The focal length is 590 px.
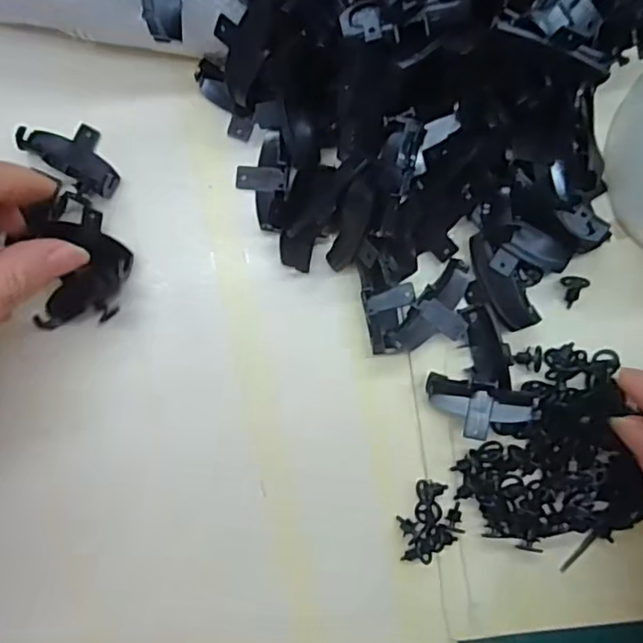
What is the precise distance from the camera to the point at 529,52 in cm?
20.7

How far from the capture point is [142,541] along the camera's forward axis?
0.820 ft

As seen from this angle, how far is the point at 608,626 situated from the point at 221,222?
233mm

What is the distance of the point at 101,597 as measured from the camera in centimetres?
25.0

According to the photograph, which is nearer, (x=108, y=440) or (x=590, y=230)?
(x=590, y=230)

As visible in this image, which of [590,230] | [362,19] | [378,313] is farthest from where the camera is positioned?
[378,313]

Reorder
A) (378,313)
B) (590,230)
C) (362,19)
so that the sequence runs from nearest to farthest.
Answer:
(362,19)
(590,230)
(378,313)

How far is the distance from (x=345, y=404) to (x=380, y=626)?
0.098 m

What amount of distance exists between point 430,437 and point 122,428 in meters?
0.132

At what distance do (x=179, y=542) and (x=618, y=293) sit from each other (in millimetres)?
209

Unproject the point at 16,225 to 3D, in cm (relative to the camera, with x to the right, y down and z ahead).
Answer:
(-11.3, -3.5, 21.9)

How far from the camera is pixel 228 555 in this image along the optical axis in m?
0.248

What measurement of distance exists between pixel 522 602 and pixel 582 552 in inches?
1.29

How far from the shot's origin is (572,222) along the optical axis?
0.218 meters

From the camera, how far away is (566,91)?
8.60 inches

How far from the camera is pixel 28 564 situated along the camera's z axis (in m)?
0.257

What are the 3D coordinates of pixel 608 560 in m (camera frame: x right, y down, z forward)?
(0.118, 0.099, 0.243)

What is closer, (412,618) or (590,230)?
(590,230)

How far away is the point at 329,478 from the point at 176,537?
0.072 meters

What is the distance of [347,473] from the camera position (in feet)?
0.805

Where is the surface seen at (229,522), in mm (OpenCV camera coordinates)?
(-40, 87, 249)

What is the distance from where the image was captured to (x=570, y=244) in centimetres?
22.7

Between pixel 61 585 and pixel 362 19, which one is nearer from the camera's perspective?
pixel 362 19
